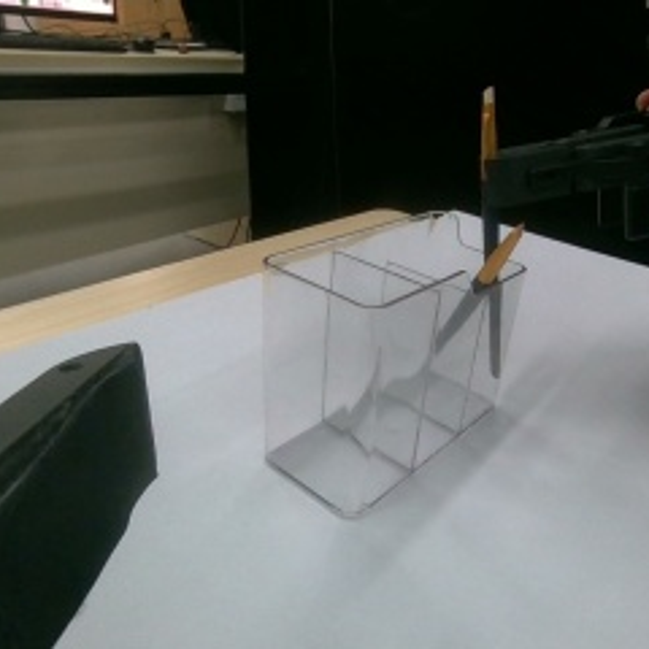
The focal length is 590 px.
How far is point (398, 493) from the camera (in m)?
0.27
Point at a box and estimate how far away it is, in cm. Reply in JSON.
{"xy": [382, 371], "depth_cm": 22.4}
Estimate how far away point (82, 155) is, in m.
1.51
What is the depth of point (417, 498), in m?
0.27
